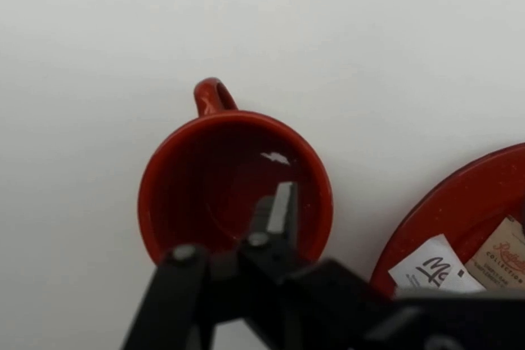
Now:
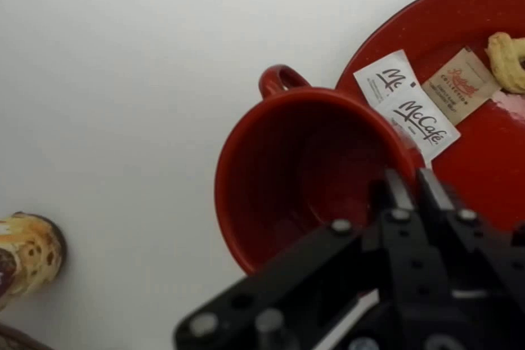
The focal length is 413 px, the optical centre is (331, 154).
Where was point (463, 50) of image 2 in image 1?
[506, 220]
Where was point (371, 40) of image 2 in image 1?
[403, 227]
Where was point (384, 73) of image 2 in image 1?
[425, 265]
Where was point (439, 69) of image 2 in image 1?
[482, 245]
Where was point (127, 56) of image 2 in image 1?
[67, 272]
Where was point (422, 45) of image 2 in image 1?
[464, 224]
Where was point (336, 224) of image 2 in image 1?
on the gripper
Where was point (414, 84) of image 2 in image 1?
[462, 271]
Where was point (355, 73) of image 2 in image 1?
[390, 271]
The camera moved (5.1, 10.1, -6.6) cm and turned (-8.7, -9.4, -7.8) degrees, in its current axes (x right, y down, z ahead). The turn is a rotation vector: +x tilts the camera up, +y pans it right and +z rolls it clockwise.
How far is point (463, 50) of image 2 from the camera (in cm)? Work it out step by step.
Match in image 1: (506, 220)
Lens distortion: small
Corrected for the turn = (506, 220) rotated by (8.7, 9.4, 7.8) degrees = (581, 189)
Disparity in y = 189 − 50 = 139 px
Pixels from centre = 189 − 154 = 35 px
Depth = (focal length × move down − pixels from centre × move ahead) / disparity = (413 × 10.1 − 35 × (-6.6)) / 139 = (4171.3 − (-231)) / 139 = 4402.3 / 139 = 31.7 cm
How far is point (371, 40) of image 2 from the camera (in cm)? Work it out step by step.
Match in image 1: (403, 227)
Lens distortion: small
Corrected for the turn = (403, 227) rotated by (8.7, 9.4, 7.8) degrees = (467, 179)
Disparity in y = 179 − 40 = 139 px
Pixels from centre = 179 − 154 = 25 px
Depth = (focal length × move down − pixels from centre × move ahead) / disparity = (413 × 10.1 − 25 × (-6.6)) / 139 = (4171.3 − (-165)) / 139 = 4336.3 / 139 = 31.2 cm
